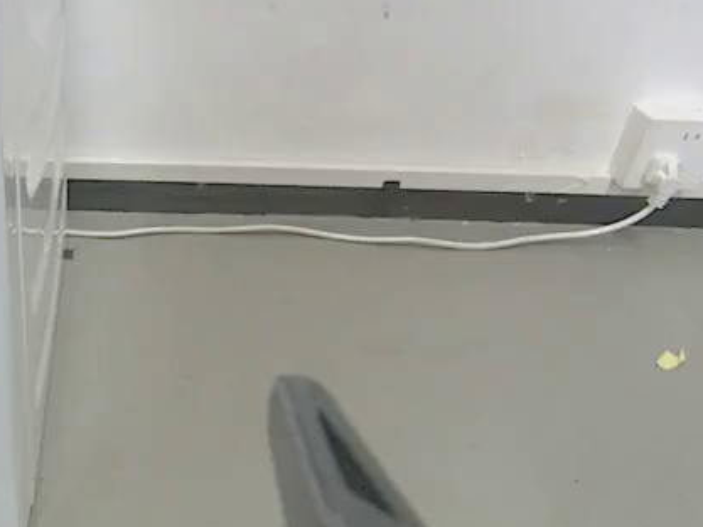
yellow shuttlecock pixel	yellow shuttlecock not visible
